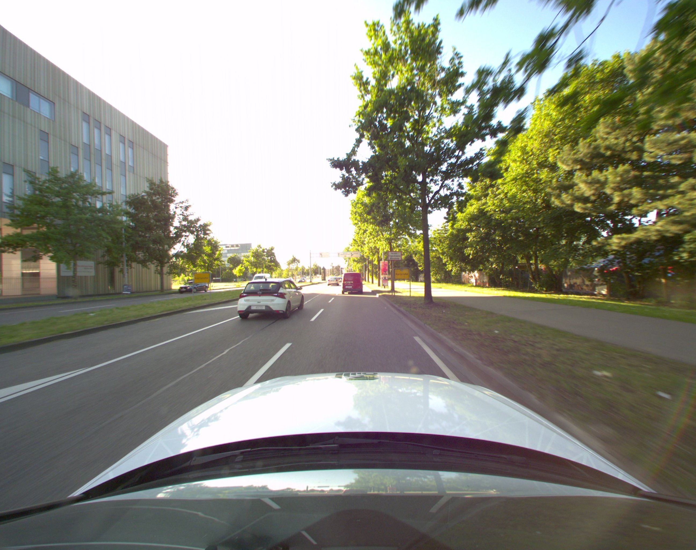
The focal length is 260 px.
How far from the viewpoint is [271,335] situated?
264 inches

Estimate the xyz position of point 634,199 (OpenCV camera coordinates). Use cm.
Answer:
(1149, -296, 1060)

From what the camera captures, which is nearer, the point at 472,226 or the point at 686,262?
the point at 686,262

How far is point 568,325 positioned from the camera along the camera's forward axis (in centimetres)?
619

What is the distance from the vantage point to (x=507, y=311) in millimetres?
8764

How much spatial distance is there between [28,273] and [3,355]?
33640 millimetres

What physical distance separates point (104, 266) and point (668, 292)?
5296 centimetres

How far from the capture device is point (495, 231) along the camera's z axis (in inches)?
807

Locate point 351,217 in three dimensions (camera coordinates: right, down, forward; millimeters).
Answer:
(-104, -4225, 20034)

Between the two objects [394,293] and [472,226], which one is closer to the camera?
[394,293]

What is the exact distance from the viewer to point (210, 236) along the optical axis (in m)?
34.5

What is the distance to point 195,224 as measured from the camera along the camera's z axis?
109 ft

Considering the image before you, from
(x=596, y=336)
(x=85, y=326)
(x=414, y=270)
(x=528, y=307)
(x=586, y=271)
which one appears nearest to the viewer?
(x=596, y=336)

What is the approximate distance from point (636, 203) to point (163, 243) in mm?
37072

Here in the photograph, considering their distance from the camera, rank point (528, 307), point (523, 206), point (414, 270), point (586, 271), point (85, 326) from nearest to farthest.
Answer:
point (85, 326)
point (528, 307)
point (523, 206)
point (586, 271)
point (414, 270)

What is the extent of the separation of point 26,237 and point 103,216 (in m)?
4.48

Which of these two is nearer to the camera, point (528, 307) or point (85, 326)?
point (85, 326)

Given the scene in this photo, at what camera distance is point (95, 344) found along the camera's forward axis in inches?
238

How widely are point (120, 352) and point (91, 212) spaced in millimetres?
23954

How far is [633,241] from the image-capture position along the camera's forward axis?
11.2 meters

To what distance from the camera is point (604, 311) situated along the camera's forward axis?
7.82m

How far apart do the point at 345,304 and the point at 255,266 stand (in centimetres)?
5210

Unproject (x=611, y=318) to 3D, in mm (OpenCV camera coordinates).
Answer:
(6775, 1156, 6817)
